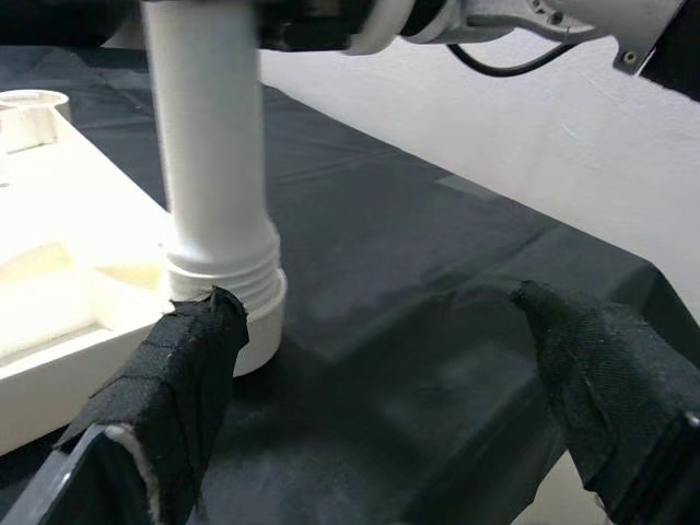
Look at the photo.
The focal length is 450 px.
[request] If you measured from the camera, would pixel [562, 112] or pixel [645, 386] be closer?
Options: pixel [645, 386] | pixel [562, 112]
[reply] pixel [645, 386]
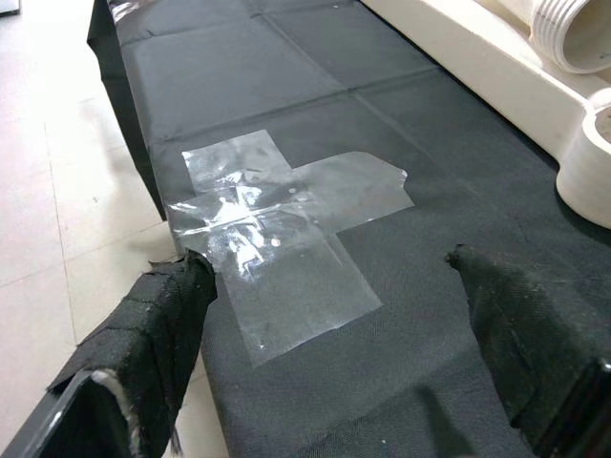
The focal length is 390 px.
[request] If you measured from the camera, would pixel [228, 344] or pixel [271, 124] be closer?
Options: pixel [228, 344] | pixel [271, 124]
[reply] pixel [228, 344]
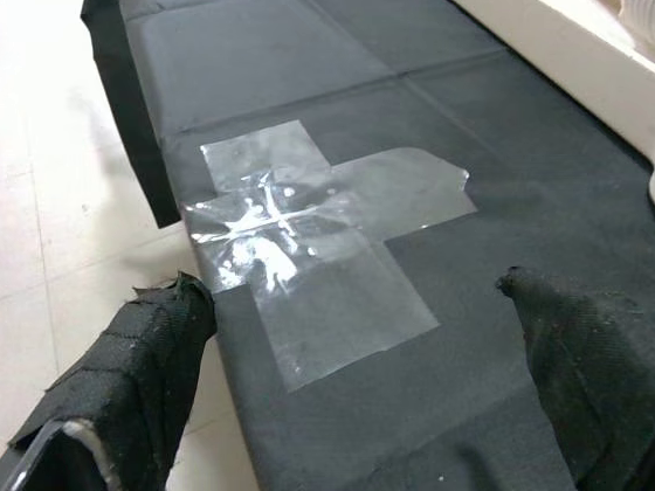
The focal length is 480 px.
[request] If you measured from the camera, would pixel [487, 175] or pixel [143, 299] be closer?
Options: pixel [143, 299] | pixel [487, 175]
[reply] pixel [143, 299]
